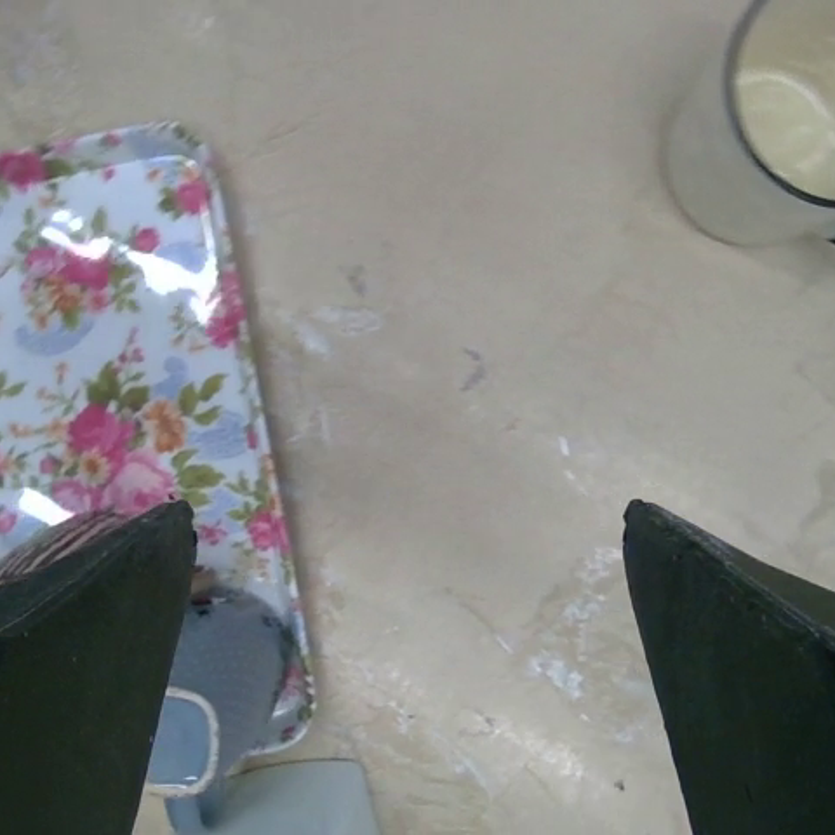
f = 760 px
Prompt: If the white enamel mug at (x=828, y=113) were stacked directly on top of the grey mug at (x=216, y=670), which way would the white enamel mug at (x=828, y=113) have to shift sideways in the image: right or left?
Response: Left.

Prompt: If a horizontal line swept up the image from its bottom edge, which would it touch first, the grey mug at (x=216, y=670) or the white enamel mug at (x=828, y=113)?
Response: The grey mug.

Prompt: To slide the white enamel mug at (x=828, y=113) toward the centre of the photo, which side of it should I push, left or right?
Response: Right.

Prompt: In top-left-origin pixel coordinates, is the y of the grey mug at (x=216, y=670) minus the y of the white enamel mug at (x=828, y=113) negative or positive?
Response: Positive.

